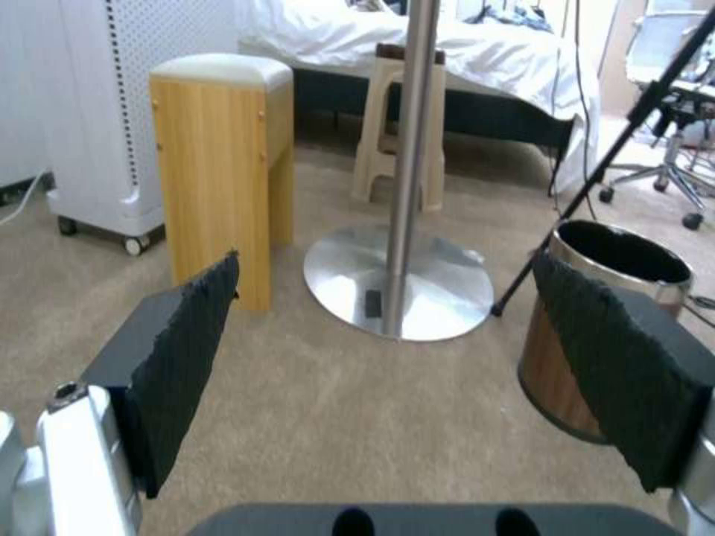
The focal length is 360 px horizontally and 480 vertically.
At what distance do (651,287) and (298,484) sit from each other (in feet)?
2.044

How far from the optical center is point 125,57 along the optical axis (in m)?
0.890

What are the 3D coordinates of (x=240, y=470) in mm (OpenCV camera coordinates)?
(-194, 250, 578)

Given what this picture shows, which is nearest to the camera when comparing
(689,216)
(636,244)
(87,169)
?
(636,244)

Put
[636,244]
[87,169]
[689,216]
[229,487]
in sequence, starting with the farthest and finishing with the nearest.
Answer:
[689,216], [87,169], [636,244], [229,487]

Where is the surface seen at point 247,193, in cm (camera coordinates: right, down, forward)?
(-24.7, -11.7, 79.3)

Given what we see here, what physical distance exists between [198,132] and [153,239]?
1.657ft

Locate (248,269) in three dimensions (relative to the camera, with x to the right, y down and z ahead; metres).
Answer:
(-0.263, 0.008, 0.851)

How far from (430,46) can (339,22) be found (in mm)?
1102

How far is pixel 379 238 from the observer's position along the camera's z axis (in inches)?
48.98

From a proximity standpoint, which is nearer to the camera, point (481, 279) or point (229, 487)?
point (229, 487)

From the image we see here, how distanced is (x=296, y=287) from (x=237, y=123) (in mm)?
372

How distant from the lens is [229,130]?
0.752 meters

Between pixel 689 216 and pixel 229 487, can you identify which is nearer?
pixel 229 487

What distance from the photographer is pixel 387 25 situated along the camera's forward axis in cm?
177.6

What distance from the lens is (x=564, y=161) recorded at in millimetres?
1704

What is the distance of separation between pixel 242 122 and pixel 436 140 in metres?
0.914

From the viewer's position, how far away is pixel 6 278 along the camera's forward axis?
2.954 feet

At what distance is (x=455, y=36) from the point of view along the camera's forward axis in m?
1.715

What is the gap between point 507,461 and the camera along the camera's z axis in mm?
639

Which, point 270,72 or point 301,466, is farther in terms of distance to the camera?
point 270,72

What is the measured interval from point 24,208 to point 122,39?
26.86 inches

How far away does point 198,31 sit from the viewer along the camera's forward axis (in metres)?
1.099
